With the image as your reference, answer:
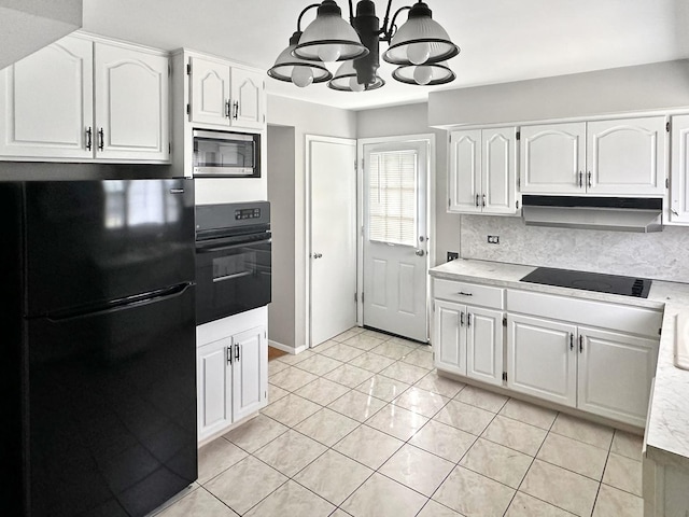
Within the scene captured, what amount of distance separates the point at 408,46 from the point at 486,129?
239 cm

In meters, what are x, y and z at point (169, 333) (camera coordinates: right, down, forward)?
(-0.86, 0.37, 2.31)

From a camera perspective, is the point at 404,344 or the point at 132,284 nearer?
the point at 132,284

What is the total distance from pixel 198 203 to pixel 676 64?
300 centimetres

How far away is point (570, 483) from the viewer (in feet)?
8.27

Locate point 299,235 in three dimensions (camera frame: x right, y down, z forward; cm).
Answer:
(-41, -21, 432)

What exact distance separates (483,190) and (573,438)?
1.86 m

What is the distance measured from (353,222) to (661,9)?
10.7 ft

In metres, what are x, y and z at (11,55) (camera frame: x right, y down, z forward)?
(-1.01, -0.62, 1.42)

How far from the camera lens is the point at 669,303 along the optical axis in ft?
8.95

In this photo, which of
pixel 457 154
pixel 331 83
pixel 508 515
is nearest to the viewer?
pixel 331 83

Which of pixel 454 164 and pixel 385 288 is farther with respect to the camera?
pixel 385 288

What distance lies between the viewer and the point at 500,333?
3428 millimetres

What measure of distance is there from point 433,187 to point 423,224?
1.18 feet

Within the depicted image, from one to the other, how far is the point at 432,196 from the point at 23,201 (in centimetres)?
337

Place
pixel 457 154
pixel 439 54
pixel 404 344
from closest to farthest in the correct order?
pixel 439 54 → pixel 457 154 → pixel 404 344

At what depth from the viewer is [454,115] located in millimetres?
3719

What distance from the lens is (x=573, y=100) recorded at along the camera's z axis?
10.5 feet

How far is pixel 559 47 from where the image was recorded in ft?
8.60

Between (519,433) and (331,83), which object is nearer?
(331,83)

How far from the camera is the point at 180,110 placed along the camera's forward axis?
2650 millimetres

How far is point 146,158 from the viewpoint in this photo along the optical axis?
2602mm

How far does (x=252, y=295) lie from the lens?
3037 millimetres
